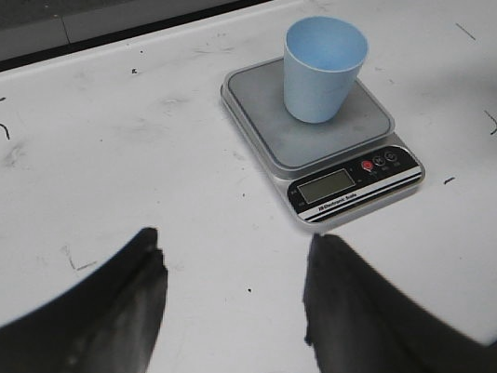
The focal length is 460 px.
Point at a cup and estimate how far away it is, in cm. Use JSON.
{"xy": [325, 47], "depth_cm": 45.0}
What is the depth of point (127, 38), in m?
0.58
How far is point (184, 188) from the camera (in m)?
0.45
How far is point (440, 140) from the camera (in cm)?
50.5
